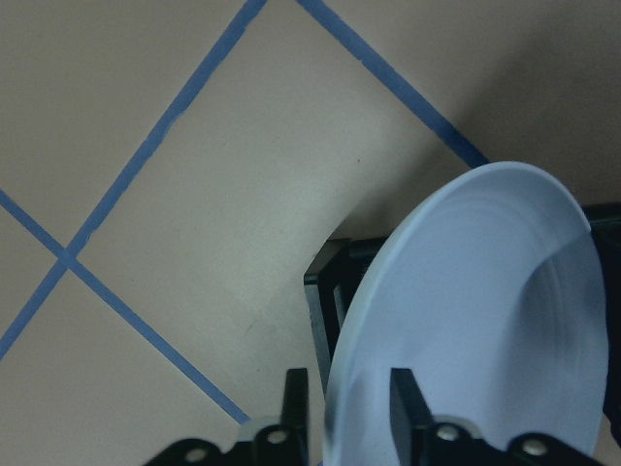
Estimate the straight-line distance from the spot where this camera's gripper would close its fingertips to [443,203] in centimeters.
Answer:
9.1

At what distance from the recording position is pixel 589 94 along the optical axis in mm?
242

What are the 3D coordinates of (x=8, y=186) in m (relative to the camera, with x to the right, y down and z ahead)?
(-0.215, -0.034, 0.317)

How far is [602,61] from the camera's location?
0.238 m

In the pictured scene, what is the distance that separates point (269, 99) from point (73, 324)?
220mm

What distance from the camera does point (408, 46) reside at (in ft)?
0.828

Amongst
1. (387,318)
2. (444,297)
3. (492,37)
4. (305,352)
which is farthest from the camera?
(305,352)

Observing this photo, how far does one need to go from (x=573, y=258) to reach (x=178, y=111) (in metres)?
0.246

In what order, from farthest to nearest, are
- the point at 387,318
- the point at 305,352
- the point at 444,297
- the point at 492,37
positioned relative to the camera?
the point at 305,352 > the point at 492,37 > the point at 444,297 > the point at 387,318

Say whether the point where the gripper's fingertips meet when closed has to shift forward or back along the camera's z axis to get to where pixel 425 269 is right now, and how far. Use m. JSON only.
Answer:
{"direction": "forward", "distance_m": 0.047}

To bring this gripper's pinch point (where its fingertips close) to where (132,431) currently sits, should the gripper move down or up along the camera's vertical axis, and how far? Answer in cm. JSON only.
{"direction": "down", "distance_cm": 9.3}

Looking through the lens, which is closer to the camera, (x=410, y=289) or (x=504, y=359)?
(x=410, y=289)

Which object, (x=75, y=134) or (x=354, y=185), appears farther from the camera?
(x=75, y=134)

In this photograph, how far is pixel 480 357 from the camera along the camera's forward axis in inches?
9.38

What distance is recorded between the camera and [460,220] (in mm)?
210

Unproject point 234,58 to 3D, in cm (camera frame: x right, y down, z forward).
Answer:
(-4.7, -10.6, 27.1)

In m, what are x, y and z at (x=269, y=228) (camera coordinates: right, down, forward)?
(-0.028, -0.004, 0.290)

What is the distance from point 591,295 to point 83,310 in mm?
330

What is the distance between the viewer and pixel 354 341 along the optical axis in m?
0.164

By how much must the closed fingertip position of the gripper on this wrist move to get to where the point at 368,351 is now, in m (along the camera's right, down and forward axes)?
(0.011, -0.008, 0.031)

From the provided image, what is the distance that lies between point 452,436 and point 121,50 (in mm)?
283

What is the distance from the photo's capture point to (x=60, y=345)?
1.108 feet

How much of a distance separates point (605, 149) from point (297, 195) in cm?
17.6

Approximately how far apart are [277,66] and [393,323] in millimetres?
165

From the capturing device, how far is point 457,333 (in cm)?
22.7

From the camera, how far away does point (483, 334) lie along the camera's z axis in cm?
23.7

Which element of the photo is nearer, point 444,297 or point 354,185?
point 444,297
